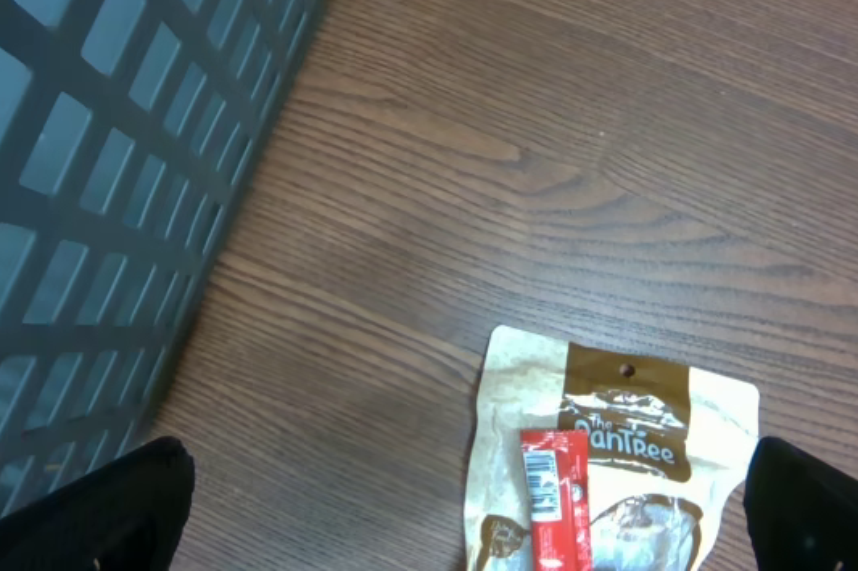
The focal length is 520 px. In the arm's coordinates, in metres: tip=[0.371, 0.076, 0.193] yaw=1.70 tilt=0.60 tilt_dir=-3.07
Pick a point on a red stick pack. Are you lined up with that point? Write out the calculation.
Red stick pack: at (552, 447)
Spot straight below the gripper: (445, 395)
Error right in the picture ≈ 0.053 m
Error up in the picture ≈ -0.023 m
Picture right, in the arm's axes = (cos(yaw), sin(yaw)) = (cos(1.70), sin(1.70)) = (-0.129, 0.992)
Picture up, in the arm's axes = (-sin(yaw), cos(yaw)) = (-0.992, -0.129)
Move = error right × picture right + error up × picture up = 0.053 × (-0.129, 0.992) + (-0.023) × (-0.992, -0.129) = (0.016, 0.056) m
Goal = tip + move = (0.371, 0.076) + (0.016, 0.056) = (0.387, 0.132) m
Length of the move = √(0.016² + 0.056²) = 0.058 m
Lined up (within 0.02 m)? 0.058 ≥ 0.02, so no
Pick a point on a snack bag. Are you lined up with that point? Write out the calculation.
Snack bag: at (668, 417)
Spot straight below the gripper: (445, 395)
Error right in the picture ≈ 0.119 m
Error up in the picture ≈ -0.010 m
Picture right, in the arm's axes = (cos(yaw), sin(yaw)) = (cos(1.70), sin(1.70)) = (-0.129, 0.992)
Picture up, in the arm's axes = (-sin(yaw), cos(yaw)) = (-0.992, -0.129)
Move = error right × picture right + error up × picture up = 0.119 × (-0.129, 0.992) + (-0.010) × (-0.992, -0.129) = (-0.005, 0.119) m
Goal = tip + move = (0.371, 0.076) + (-0.005, 0.119) = (0.366, 0.195) m
Length of the move = √((-0.005)² + 0.119²) = 0.119 m
Lined up (within 0.02 m)? 0.119 ≥ 0.02, so no
